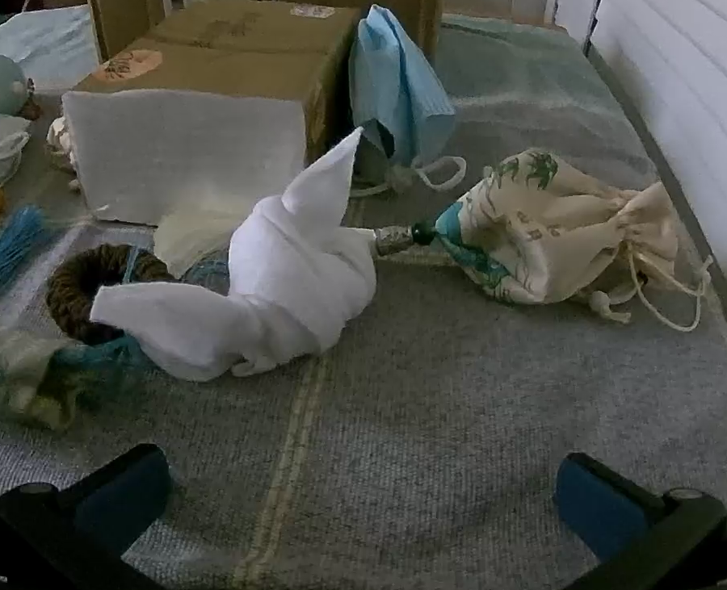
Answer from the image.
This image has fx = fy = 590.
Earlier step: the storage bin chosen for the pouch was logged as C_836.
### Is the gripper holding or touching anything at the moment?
It isn't holding anything

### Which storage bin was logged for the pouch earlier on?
The storage bin logged for the pouch was C_836.

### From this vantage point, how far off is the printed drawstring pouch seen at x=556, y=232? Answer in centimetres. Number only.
19.1

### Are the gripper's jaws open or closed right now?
Open, spread wide apart

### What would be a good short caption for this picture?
Knotted white cloth and drawstring pouch on grey fabric

